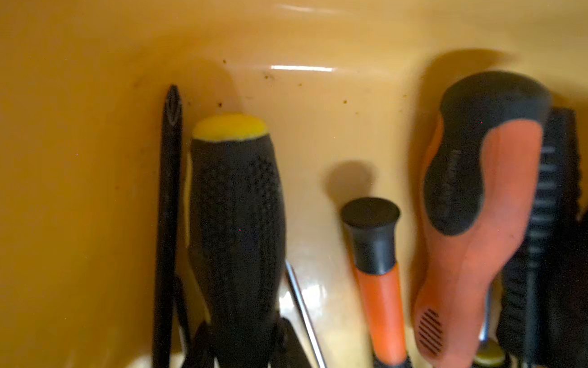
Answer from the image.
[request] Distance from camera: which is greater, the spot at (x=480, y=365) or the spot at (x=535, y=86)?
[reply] the spot at (x=480, y=365)
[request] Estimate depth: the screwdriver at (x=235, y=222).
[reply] 2.5 in
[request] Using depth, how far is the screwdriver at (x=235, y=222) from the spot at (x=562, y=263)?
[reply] 3.6 in
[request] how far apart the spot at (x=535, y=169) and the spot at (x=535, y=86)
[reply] 0.7 in
